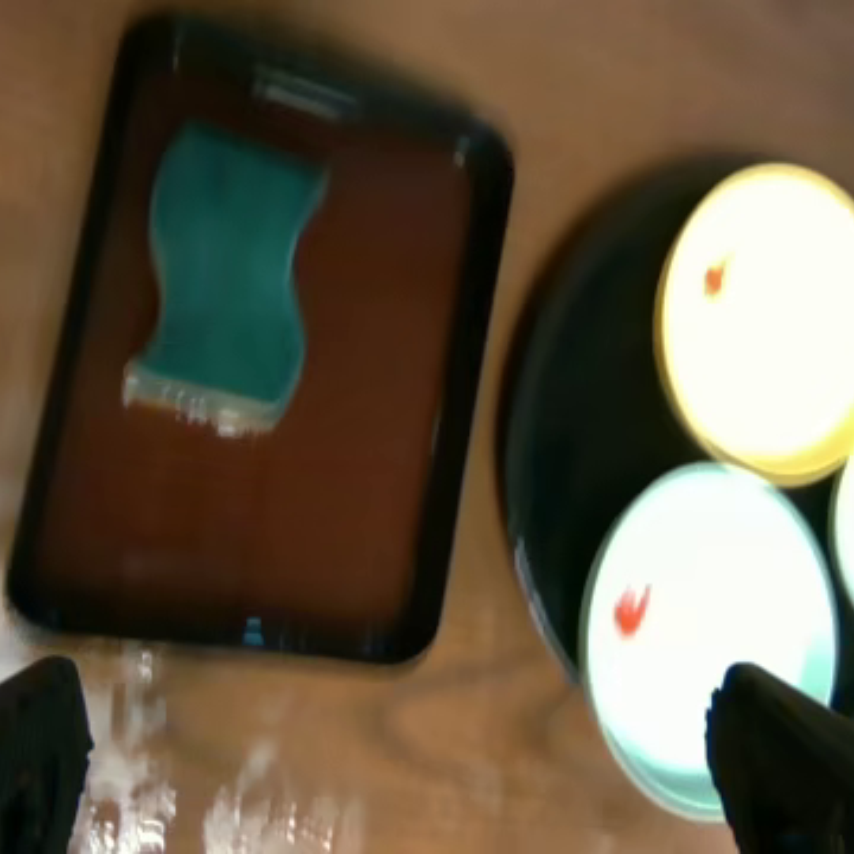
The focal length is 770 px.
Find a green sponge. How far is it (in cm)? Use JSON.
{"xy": [238, 193], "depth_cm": 34.0}
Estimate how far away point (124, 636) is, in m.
0.348
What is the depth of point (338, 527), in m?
0.382
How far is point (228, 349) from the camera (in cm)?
34.0
